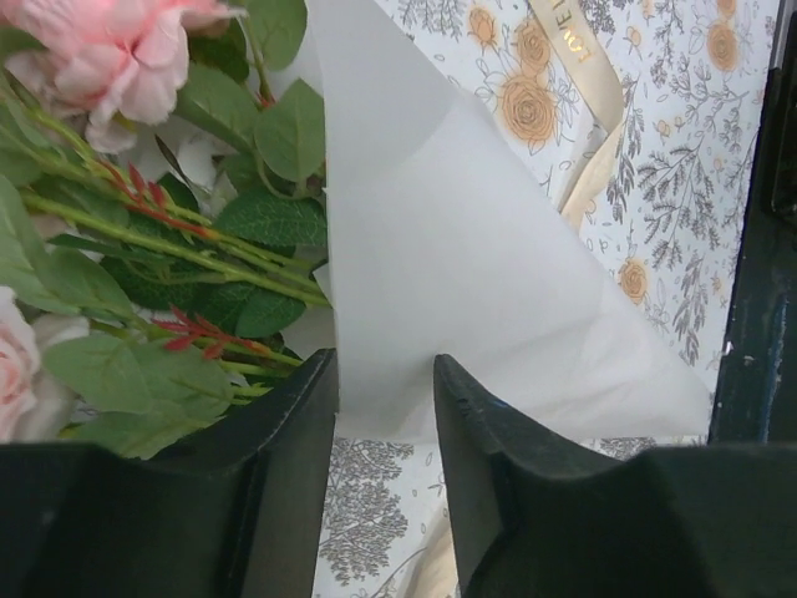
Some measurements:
### Sweeping your eyes across from the right edge, would the pink rose at (115, 61) be seen after or before the midpoint?
After

### To centre the pink rose at (115, 61) in the shot, which way should the camera pan, left or right?
Left

